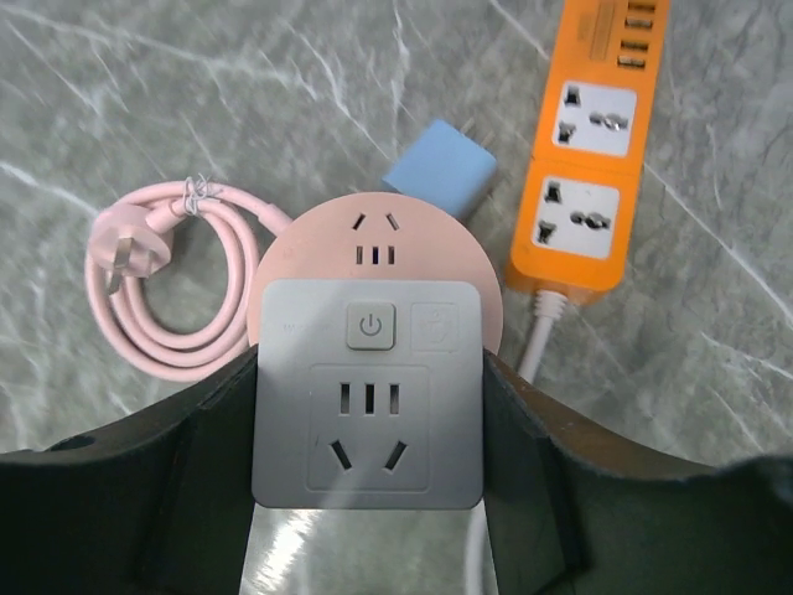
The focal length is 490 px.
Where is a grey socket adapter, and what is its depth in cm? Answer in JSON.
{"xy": [369, 384], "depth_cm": 12.7}
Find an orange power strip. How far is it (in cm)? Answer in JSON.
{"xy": [571, 238], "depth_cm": 21.3}
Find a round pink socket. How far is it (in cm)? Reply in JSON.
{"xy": [364, 234], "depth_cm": 19.3}
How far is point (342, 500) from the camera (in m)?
0.120
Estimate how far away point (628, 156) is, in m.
0.217
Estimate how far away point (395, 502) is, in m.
0.121
